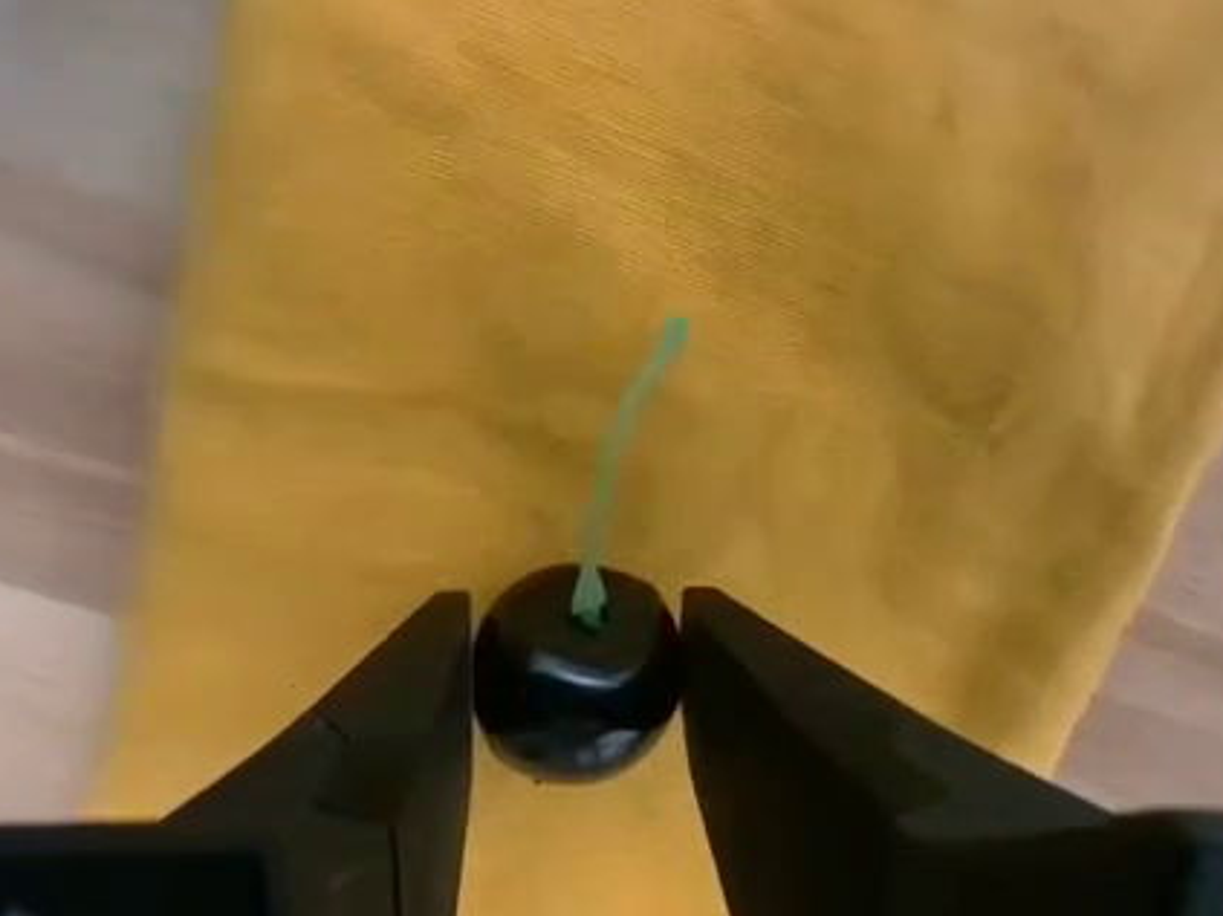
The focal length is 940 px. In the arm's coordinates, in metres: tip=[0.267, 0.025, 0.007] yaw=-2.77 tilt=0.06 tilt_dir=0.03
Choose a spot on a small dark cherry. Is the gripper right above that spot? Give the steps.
Small dark cherry: pixel (573, 680)
Spot straight below the gripper: (589, 631)
Gap right in the image ~ -0.001 m
Gap up in the image ~ -0.001 m
Image right, in the arm's axes = (cos(yaw), sin(yaw)) = (cos(-2.77), sin(-2.77)) = (-0.932, -0.363)
Image up, in the arm's axes = (-sin(yaw), cos(yaw)) = (0.363, -0.932)
Move = gap right * image right + gap up * image up = -0.001 * (-0.932, -0.363) + (-0.001) * (0.363, -0.932) = (0.001, 0.001) m
Target = tip + move = (0.267, 0.025) + (0.001, 0.001) = (0.268, 0.026) m
Length of the move = sqrt(0.001**2 + 0.001**2) = 0.001 m
Lined up (within 0.02 m)? 0.001 < 0.02, so yes
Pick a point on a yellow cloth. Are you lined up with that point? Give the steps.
Yellow cloth: pixel (770, 293)
Spot straight below the gripper: (589, 631)
Gap right in the image ~ 0.020 m
Gap up in the image ~ 0.037 m
Image right, in the arm's axes = (cos(yaw), sin(yaw)) = (cos(-2.77), sin(-2.77)) = (-0.932, -0.363)
Image up, in the arm's axes = (-sin(yaw), cos(yaw)) = (0.363, -0.932)
Move = gap right * image right + gap up * image up = 0.020 * (-0.932, -0.363) + 0.037 * (0.363, -0.932) = (-0.005, -0.042) m
Target = tip + move = (0.267, 0.025) + (-0.005, -0.042) = (0.262, -0.017) m
Length of the move = sqrt((-0.005)**2 + (-0.042)**2) = 0.042 m
Lined up (within 0.02 m)? 0.042 >= 0.02, so no
